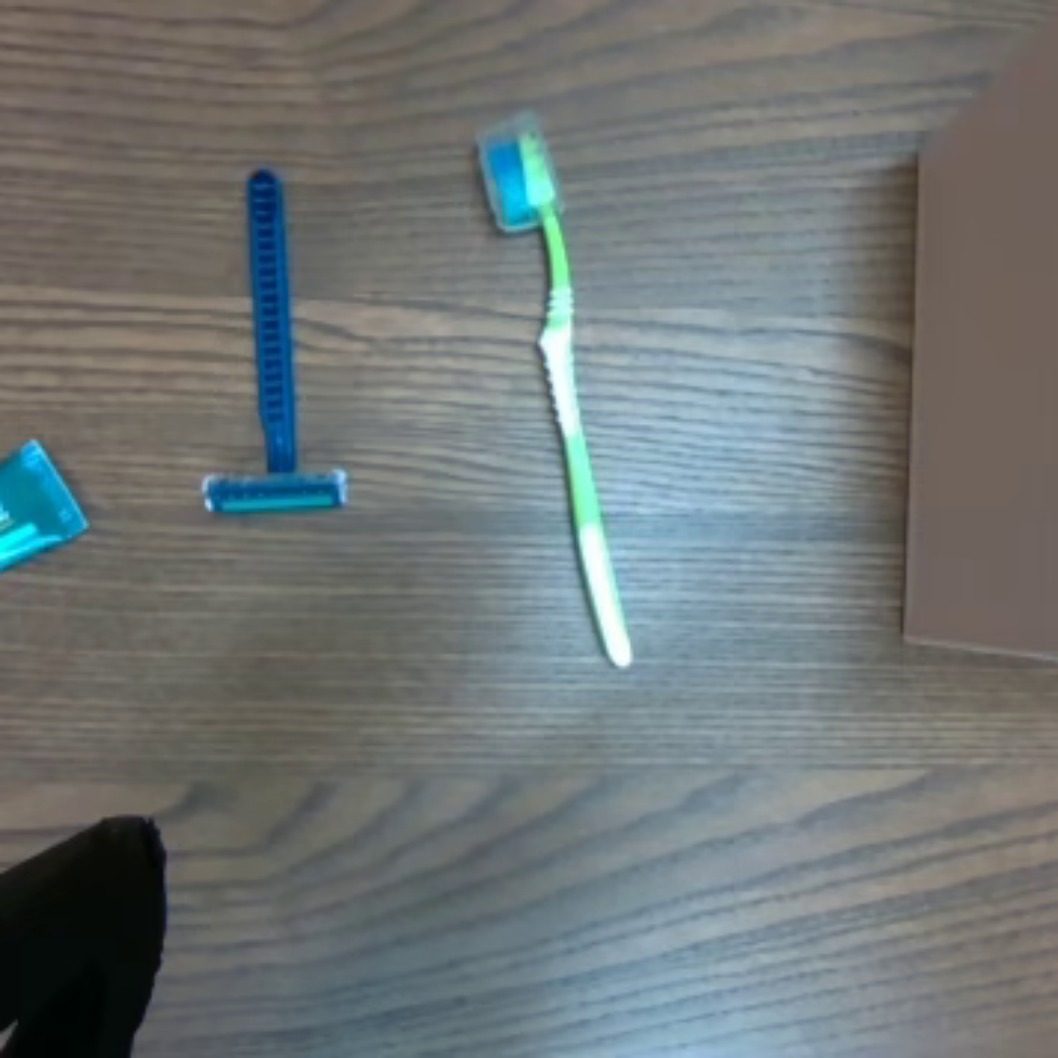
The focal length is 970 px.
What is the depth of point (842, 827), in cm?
34.0
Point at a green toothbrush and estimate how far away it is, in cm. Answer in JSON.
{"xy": [515, 167], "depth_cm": 32.6}
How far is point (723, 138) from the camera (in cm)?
35.1
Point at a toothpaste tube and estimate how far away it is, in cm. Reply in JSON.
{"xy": [7, 518], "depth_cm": 29.7}
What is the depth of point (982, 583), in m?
0.294
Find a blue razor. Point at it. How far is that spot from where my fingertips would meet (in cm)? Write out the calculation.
Where the fingertips would meet: at (631, 867), depth: about 9.5 cm
Blue razor: at (286, 491), depth: about 30.6 cm
Forward = object depth - fingertip depth = 30.6 - 9.5 = 21.1 cm
Right of the fingertips: about -11.2 cm
Down from the fingertips: about -4.5 cm
Total distance = sqrt(forward^2 + right^2 + down^2) = sqrt(21.1^2 + (-11.2)^2 + (-4.5)^2) = 24.3 cm
